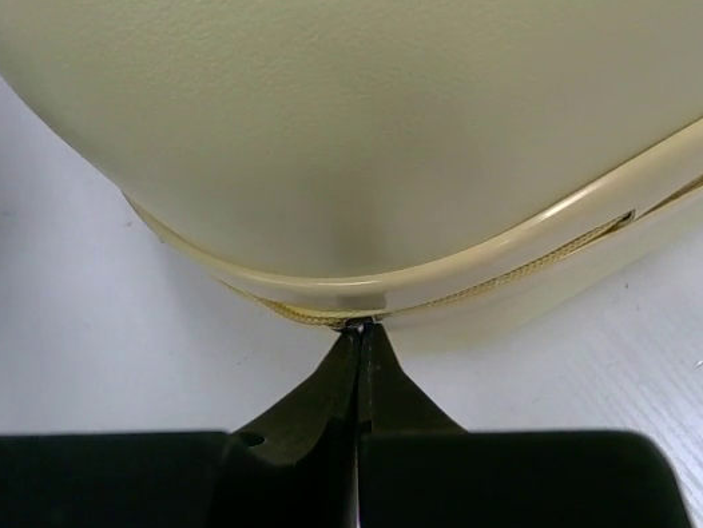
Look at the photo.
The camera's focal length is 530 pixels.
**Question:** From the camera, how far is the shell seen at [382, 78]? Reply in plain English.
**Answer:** The camera is 10 cm from the shell seen at [382, 78].

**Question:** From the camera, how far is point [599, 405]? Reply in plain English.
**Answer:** The camera is 22 cm from point [599, 405].

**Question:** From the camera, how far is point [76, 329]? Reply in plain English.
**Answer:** The camera is 31 cm from point [76, 329].

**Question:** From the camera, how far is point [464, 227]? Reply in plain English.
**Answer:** The camera is 13 cm from point [464, 227].

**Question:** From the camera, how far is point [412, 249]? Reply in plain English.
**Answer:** The camera is 13 cm from point [412, 249].

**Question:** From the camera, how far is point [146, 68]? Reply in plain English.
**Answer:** The camera is 11 cm from point [146, 68].

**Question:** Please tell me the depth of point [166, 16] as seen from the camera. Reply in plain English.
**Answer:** 10 cm or so.

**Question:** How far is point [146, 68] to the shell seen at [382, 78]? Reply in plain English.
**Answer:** ~5 cm

